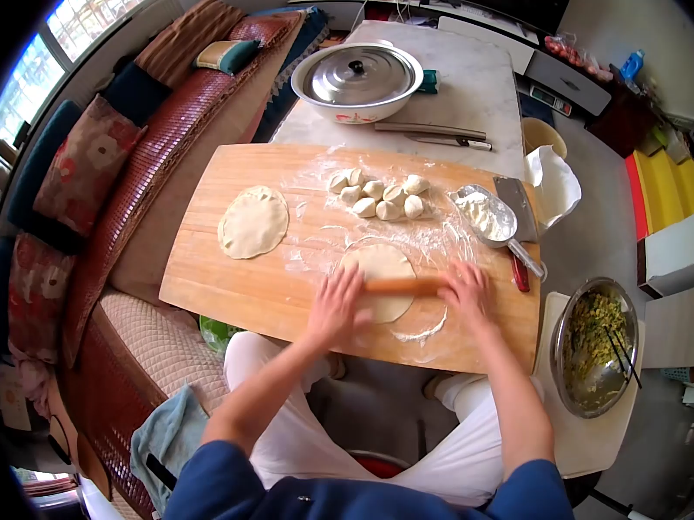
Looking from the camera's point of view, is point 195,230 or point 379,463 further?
point 195,230

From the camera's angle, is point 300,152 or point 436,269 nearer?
point 436,269

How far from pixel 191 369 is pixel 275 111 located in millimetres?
1179

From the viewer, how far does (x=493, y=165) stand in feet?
2.033

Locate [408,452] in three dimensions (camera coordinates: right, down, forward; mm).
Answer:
(241, 813, 889)

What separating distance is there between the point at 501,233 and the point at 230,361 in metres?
0.645

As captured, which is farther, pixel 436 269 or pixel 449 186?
pixel 449 186

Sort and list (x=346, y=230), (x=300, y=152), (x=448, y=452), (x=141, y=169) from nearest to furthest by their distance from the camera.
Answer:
(x=448, y=452)
(x=346, y=230)
(x=300, y=152)
(x=141, y=169)

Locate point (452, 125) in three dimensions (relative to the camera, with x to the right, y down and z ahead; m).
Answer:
(0.306, -0.409, 0.683)

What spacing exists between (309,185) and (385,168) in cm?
19.4

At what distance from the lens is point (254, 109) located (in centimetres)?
104.7

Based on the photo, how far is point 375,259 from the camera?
21.83 inches

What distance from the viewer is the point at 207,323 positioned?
2.633ft

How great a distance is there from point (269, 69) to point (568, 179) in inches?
52.19

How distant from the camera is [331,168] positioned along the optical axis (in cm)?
64.9

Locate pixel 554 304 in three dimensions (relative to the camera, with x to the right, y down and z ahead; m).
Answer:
(0.511, 0.105, 0.508)

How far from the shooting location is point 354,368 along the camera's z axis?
91.7 centimetres

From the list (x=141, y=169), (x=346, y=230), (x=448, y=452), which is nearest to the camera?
(x=448, y=452)

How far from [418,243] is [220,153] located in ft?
2.108

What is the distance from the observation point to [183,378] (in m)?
0.581

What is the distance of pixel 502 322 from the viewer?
0.491m

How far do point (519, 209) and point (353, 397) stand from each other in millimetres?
835

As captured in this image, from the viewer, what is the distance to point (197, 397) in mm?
556
